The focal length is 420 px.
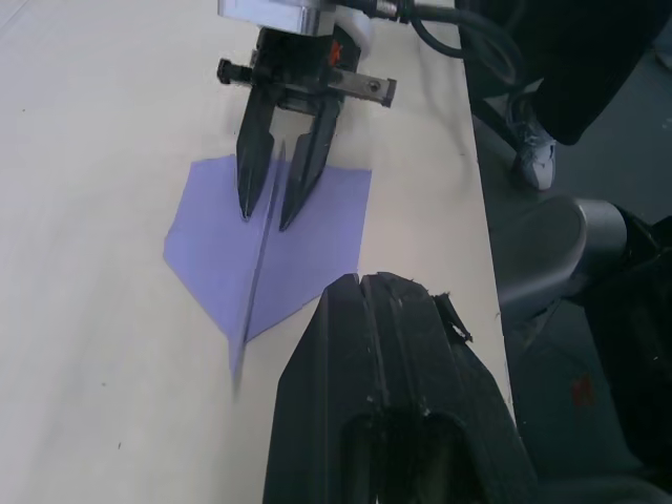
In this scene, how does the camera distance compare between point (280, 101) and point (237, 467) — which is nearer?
point (237, 467)

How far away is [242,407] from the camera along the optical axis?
17.7cm

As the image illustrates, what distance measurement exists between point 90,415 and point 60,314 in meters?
0.060

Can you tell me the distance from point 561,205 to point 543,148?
26.95 inches

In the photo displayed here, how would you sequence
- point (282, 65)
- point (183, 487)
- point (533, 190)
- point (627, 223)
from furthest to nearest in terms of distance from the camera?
point (533, 190) > point (627, 223) > point (282, 65) > point (183, 487)

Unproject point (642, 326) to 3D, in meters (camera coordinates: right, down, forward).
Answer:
(0.253, 0.062, 0.337)

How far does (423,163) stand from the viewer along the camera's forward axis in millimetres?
255

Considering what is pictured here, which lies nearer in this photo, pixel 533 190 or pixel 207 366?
pixel 207 366

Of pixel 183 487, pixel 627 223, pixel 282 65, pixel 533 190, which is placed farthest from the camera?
pixel 533 190

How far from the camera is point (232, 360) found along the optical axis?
0.190m

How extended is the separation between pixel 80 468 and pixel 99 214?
143 mm

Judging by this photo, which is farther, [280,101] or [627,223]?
[627,223]

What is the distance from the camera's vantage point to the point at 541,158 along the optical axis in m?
0.997

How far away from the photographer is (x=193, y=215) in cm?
24.0

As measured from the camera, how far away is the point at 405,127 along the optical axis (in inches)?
10.78

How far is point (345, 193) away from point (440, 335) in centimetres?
18.1

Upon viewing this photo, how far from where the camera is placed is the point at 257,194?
23.5cm

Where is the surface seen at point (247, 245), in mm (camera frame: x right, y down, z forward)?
(-48, -3, 225)

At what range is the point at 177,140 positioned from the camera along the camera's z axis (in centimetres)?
28.2

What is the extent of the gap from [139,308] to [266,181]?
10.0 centimetres

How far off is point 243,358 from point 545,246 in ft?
1.066

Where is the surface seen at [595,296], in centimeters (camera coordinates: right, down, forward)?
(24.5, 4.3, 38.6)

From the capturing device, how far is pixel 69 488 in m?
0.164
